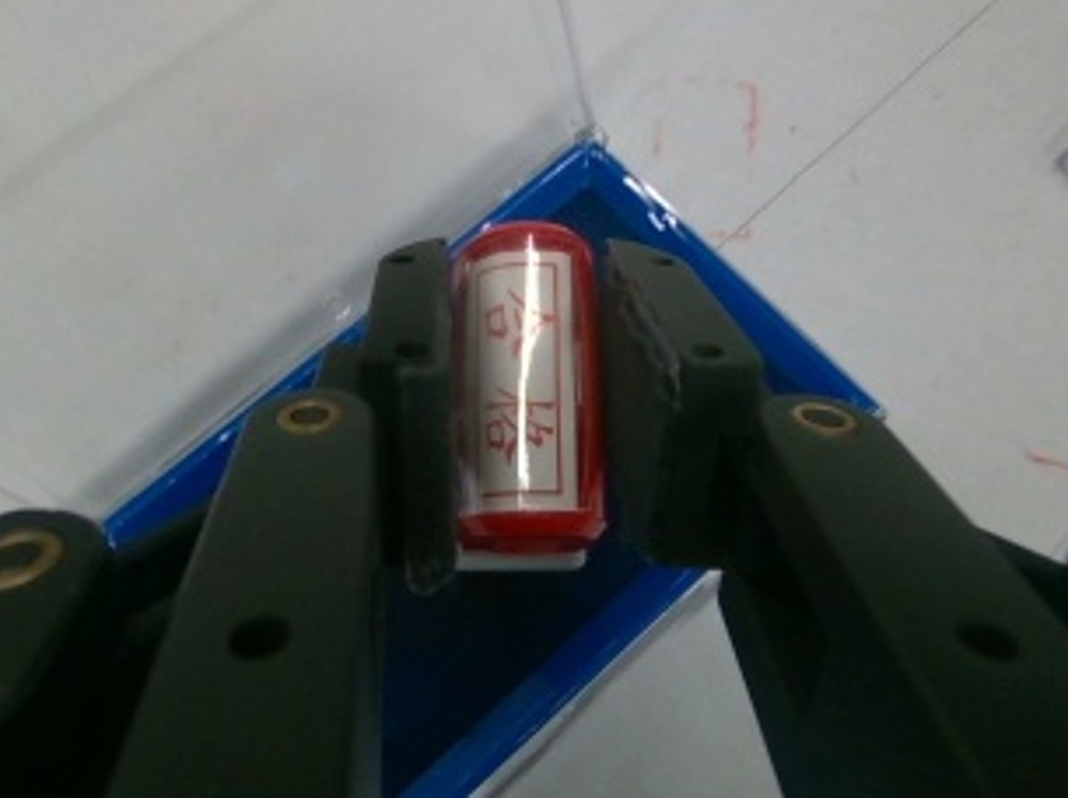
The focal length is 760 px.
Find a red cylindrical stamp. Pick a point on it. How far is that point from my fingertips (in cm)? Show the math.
Where the fingertips would meet: at (506, 345), depth ~ 10.8 cm
Red cylindrical stamp: at (519, 271), depth ~ 10.7 cm
Forward = object depth - fingertip depth = 10.7 - 10.8 = -0.1 cm
Right of the fingertips ~ 0.2 cm
Down from the fingertips ~ -1.0 cm
Total distance = sqrt(forward**2 + right**2 + down**2) = sqrt((-0.1)**2 + 0.2**2 + (-1.0)**2) = 1.0 cm
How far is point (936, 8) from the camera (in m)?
0.191
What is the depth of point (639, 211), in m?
0.161
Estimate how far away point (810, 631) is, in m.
0.069
